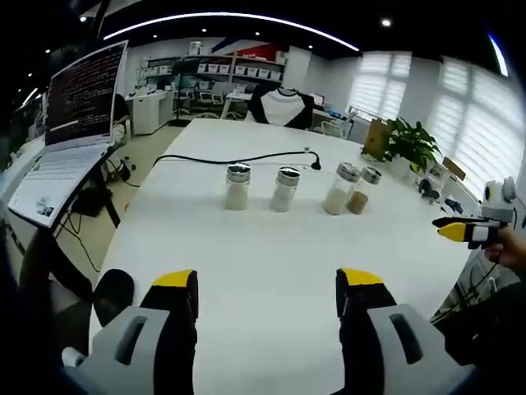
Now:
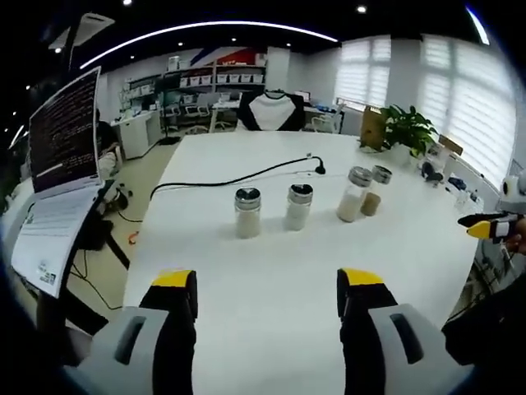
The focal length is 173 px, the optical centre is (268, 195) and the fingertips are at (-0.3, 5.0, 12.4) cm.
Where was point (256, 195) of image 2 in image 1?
[246, 170]
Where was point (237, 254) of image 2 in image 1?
[222, 224]
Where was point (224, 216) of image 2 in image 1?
[216, 189]
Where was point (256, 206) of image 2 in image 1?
[245, 180]
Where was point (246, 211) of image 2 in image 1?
[236, 184]
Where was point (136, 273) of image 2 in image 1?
[124, 233]
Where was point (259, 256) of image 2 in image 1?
[241, 227]
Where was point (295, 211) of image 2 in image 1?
[281, 193]
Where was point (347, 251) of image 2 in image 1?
[330, 241]
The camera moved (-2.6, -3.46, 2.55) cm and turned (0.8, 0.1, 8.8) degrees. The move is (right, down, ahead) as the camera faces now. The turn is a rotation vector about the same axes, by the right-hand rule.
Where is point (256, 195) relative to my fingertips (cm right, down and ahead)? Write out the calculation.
Match in image 1: (246, 170)
Lens distortion: small
Corrected for the turn = (246, 170) rotated by (-0.8, -0.1, -8.8) degrees = (242, 176)
Parallax in y = 176 − 195 = -19 px
Pixels from centre = 176 − 195 = -19 px
Depth = (focal length × move down − pixels from centre × move ahead) / parallax = (173 × (-3.46) − (-19) × 2.55) / (-19) = (-598.58 − (-48.45)) / (-19) = -550.13 / (-19) = 29.0 cm
Right of the camera = (x − centre x) × depth / focal length = (256 − 268) × 29.0 / 173 = -2.0 cm
Down from the camera = (y − centre y) × depth / focal length = (195 − 195) × 29.0 / 173 = 0.0 cm
From the fingertips = (right, down, depth) − fingertips = (-2.0, 0.0, 29.0) − (-0.3, 5.0, 12.4) = (-1.7, -5.0, 16.6) cm
If I closed now, would that point be between the fingertips? no
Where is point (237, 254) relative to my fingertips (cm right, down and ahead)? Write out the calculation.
Match in image 1: (222, 224)
Lens distortion: too large to triangulate
Estimated depth ≈ 28.7 cm
Right of the camera ≈ -5.5 cm
Down from the camera ≈ 10.3 cm
From the fingertips = (right, down, depth) − fingertips = (-5.5, 10.3, 28.7) − (-0.3, 5.0, 12.4) = (-5.2, 5.3, 16.3) cm
If I closed now, would that point be between the fingertips? no
